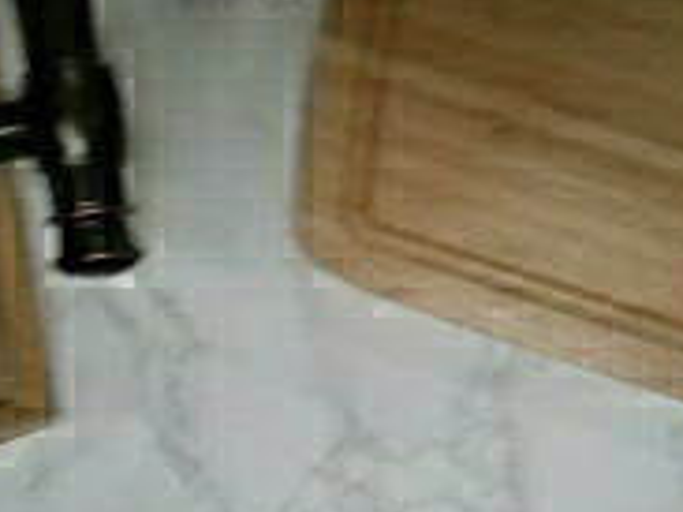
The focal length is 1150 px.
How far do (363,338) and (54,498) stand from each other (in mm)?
120

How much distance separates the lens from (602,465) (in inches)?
15.23

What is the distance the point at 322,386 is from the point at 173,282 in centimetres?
6.3

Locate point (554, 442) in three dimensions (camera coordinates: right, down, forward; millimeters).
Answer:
(71, 62, 388)

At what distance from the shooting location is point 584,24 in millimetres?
375

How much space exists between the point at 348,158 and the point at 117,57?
9.1 cm

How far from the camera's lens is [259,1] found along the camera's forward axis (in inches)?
15.60

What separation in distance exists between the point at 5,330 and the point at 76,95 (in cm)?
10.1

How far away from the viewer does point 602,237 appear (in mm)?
374

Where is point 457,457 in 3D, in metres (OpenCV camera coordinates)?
(0.039, 0.068, 0.390)

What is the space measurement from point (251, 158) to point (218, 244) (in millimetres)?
32

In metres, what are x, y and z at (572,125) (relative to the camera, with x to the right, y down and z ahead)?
(0.075, -0.043, 0.374)

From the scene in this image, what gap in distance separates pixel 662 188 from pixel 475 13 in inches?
3.29

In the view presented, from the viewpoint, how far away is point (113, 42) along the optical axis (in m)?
0.399

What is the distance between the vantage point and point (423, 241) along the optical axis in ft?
1.232

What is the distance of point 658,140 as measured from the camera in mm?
373

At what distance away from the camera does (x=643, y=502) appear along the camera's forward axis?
386 millimetres

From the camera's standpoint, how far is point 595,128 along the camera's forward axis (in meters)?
0.374
